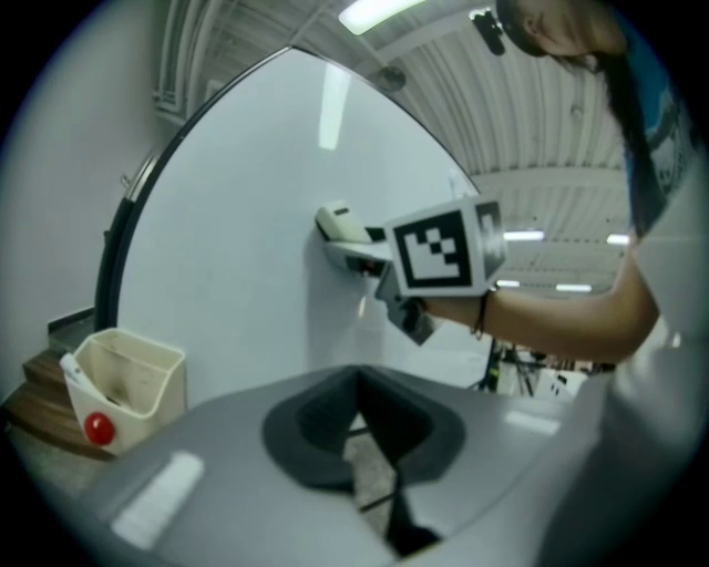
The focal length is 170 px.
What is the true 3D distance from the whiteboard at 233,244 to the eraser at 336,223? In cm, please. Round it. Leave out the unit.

14

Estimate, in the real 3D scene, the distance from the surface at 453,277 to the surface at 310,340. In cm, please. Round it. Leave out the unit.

21

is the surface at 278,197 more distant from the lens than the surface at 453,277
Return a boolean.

true

